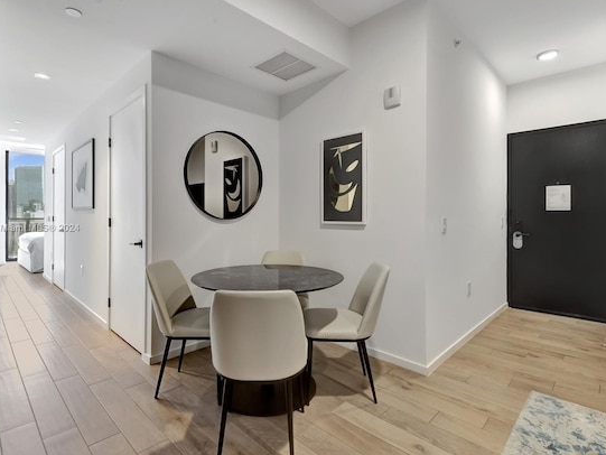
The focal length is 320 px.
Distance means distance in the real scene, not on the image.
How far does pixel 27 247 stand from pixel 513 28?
8417mm

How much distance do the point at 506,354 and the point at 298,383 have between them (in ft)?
6.38

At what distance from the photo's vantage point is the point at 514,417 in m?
1.91

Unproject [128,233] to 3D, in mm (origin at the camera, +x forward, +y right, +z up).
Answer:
(2885, -1605, -58)

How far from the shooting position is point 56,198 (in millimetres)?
5132

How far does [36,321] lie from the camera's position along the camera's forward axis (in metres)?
3.51

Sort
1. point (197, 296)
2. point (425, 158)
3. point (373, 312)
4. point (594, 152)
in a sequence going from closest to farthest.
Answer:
point (373, 312) < point (425, 158) < point (197, 296) < point (594, 152)

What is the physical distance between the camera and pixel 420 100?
2.40 m

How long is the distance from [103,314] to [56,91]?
2515mm

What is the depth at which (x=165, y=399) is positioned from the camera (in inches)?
80.8

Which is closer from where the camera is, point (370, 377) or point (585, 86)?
point (370, 377)

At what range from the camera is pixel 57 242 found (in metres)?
5.06

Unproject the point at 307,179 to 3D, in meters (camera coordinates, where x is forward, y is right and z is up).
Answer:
(3.25, 0.04, 0.48)

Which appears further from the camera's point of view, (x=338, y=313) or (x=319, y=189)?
(x=319, y=189)

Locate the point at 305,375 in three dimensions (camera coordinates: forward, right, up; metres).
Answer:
(2.13, 0.01, -0.99)

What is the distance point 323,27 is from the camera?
2.57 m

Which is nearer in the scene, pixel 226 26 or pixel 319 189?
pixel 226 26

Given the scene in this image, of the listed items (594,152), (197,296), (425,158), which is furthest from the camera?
(594,152)

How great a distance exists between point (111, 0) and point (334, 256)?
249 centimetres

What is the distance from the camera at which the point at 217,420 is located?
6.07ft

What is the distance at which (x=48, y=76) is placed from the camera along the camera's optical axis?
10.2 feet

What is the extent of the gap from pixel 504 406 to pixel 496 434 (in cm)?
33

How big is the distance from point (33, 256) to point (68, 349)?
469 centimetres
